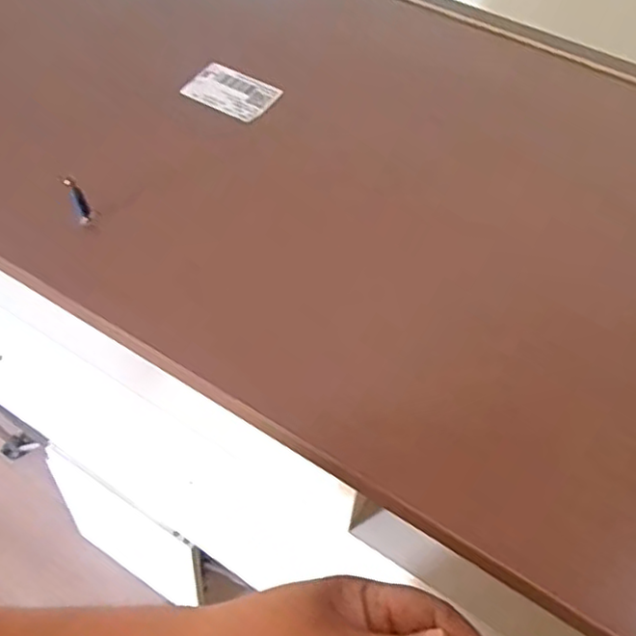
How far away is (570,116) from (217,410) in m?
1.29

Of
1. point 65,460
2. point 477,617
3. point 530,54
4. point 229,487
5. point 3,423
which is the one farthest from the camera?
point 229,487

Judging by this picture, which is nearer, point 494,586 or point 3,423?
point 494,586

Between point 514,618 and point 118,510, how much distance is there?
1.04 m

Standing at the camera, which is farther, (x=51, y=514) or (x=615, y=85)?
(x=51, y=514)

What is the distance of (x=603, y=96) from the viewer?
50.1 cm

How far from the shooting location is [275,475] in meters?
1.70

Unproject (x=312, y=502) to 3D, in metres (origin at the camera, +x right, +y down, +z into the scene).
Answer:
(-0.014, 0.484, 1.688)

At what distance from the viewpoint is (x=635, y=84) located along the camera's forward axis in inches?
19.46

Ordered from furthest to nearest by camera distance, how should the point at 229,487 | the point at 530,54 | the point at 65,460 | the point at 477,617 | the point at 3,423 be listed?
1. the point at 229,487
2. the point at 3,423
3. the point at 65,460
4. the point at 477,617
5. the point at 530,54

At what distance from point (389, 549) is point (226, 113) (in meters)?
0.45

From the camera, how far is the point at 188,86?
451mm

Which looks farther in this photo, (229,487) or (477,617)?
(229,487)

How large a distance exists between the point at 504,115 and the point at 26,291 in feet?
3.46

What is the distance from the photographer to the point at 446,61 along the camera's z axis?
48.5cm

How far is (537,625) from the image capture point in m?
0.67

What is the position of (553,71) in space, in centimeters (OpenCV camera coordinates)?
(18.2, -19.0, 49.8)

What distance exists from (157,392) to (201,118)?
1.22m

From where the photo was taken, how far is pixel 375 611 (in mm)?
303

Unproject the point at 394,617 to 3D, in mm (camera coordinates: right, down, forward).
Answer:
(36, 139, 299)

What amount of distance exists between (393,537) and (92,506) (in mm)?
963

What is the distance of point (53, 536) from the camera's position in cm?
179.3

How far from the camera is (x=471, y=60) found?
0.49 meters
